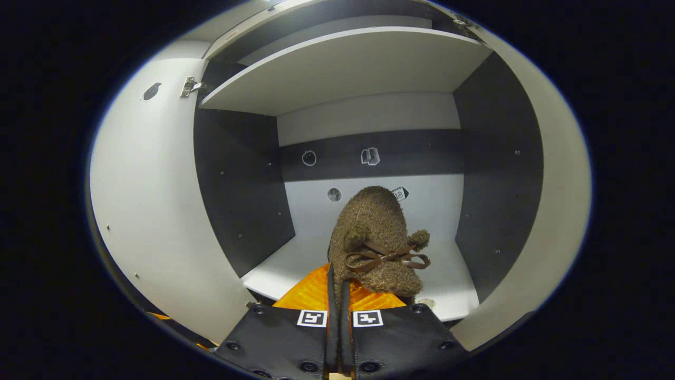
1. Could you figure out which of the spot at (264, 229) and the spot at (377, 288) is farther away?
spot at (264, 229)
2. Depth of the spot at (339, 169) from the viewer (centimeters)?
43.3
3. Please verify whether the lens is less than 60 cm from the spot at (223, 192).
Yes.
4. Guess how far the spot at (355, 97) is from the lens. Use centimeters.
36.0
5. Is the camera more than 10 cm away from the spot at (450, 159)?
Yes.
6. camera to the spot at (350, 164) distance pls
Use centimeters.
42.0
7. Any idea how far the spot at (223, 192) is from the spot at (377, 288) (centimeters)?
34.4
